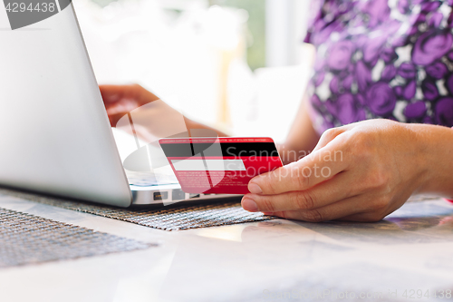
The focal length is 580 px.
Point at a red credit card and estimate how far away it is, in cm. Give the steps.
Location: (219, 162)
Endpoints: (169, 163), (281, 160)
Apparent size = sqrt((281 - 169)**2 + (163 - 160)**2) = 112 px
Real size ~ 8.2 cm
Depth = focal length * real size / apparent size = 580 * 8.2 / 112 = 42.5 cm
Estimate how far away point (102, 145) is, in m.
0.42
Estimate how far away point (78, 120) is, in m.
0.43
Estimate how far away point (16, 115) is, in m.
0.48
